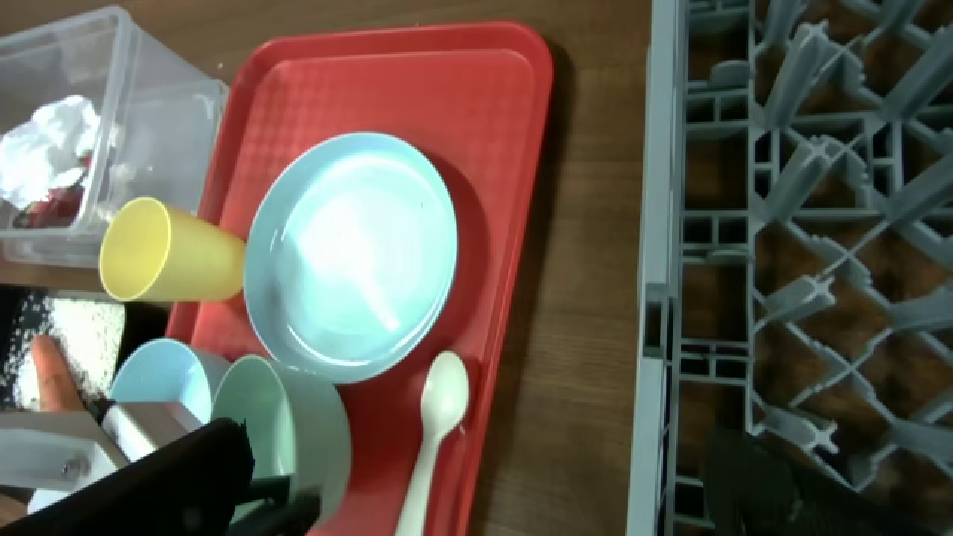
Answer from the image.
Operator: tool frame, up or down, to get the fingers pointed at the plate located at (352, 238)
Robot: Shift down.
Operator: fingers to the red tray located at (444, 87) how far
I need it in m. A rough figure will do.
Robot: It's 0.32m.
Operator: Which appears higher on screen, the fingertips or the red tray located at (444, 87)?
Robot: The red tray located at (444, 87) is higher in the 2D image.
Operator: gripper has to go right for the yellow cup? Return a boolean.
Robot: false
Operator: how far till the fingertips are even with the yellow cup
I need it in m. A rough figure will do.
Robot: Approx. 0.23m.
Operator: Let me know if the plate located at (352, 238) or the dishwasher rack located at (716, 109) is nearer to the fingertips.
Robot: The answer is the dishwasher rack.
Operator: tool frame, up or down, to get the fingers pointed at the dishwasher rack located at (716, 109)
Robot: Go up.
